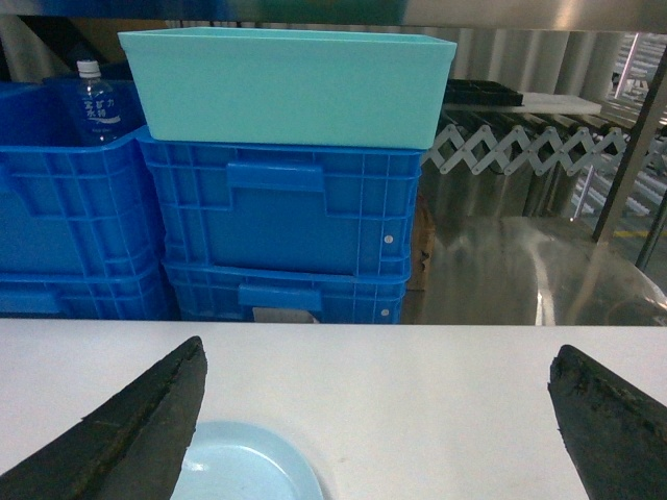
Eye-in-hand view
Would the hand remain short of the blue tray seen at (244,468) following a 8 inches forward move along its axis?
no
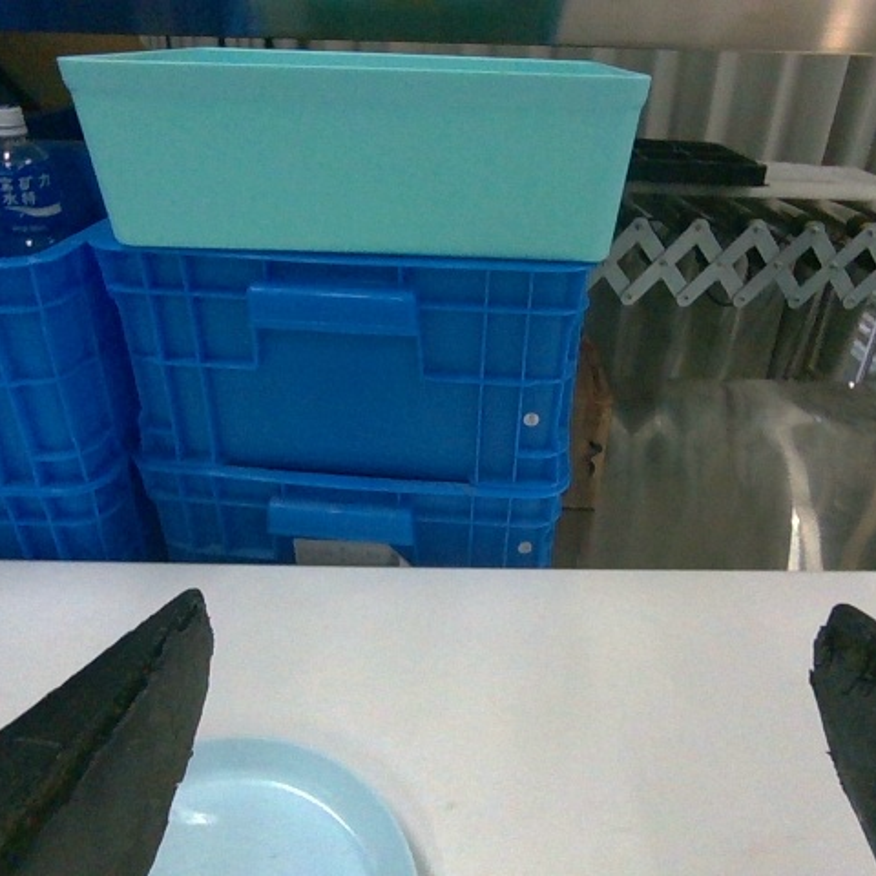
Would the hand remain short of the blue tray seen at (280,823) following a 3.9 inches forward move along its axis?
yes
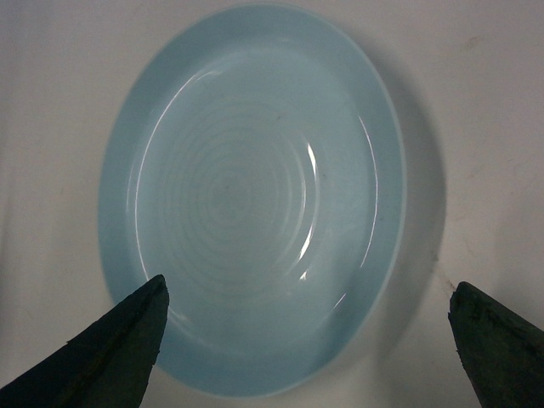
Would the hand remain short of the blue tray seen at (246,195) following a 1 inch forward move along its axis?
yes
